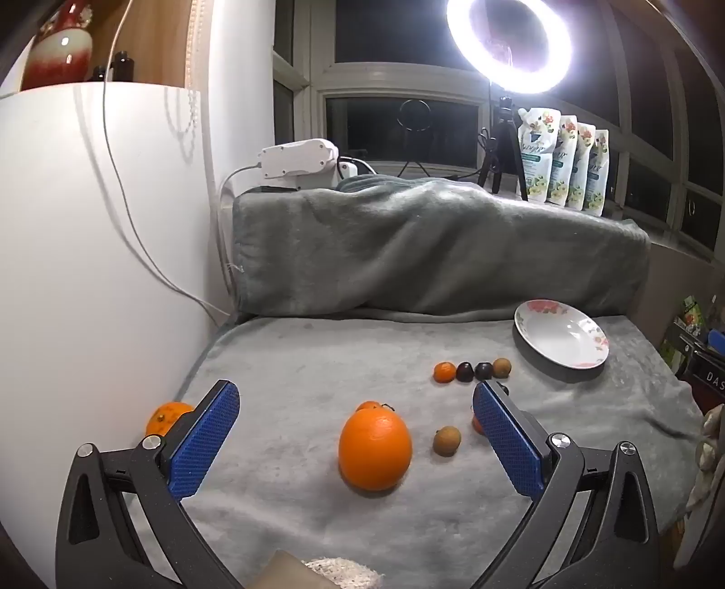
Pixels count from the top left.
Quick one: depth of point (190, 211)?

Approximately 33.1 cm.

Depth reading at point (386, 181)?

Approximately 36.2 cm.

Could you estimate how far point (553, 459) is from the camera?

Approximately 5.6 cm.

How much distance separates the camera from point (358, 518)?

Approximately 18.4 cm.

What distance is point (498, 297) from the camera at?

Approximately 42.5 cm.

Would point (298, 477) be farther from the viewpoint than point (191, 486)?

Yes.

